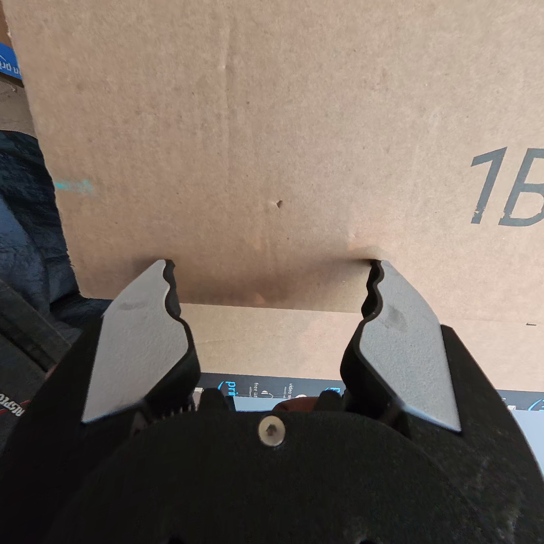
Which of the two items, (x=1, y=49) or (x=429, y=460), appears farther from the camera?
(x=1, y=49)

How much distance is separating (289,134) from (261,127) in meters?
0.014

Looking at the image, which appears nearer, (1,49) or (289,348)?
(289,348)

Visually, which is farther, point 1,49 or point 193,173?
point 1,49

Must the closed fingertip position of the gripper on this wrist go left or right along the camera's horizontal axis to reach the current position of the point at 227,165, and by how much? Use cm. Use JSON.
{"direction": "left", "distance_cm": 2.3}

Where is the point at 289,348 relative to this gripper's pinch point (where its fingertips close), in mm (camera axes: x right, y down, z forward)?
(23, 111, 160)

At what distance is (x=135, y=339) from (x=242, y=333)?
229 millimetres

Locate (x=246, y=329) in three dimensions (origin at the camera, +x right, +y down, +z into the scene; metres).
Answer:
(-0.033, 0.073, 0.294)

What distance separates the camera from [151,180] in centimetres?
12.2

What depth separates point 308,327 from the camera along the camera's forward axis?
0.290 meters

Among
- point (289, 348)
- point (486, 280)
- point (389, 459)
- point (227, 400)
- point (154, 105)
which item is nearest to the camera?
point (389, 459)

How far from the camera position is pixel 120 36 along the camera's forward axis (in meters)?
0.101

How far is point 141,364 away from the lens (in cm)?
6.7

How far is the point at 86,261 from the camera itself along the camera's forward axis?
139mm

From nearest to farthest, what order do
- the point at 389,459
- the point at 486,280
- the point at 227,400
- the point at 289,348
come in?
the point at 389,459
the point at 486,280
the point at 289,348
the point at 227,400

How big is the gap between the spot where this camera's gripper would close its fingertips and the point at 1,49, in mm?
599

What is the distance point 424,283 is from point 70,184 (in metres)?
0.210

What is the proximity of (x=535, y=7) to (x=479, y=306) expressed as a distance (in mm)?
142

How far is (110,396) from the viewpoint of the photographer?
0.193ft

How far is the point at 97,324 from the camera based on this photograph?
7.9cm

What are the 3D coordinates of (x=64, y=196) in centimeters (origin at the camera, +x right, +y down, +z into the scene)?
(-11.4, -4.1, 12.6)

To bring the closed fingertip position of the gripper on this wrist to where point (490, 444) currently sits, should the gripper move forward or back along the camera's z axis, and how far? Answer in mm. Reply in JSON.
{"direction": "back", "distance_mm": 92}

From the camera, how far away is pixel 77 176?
12.2 cm

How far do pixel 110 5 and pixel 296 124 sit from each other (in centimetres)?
9.2

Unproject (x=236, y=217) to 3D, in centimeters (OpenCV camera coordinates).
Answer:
(-2.0, -3.1, 12.8)

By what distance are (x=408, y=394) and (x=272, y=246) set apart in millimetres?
94

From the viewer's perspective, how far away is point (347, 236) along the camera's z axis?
130 mm
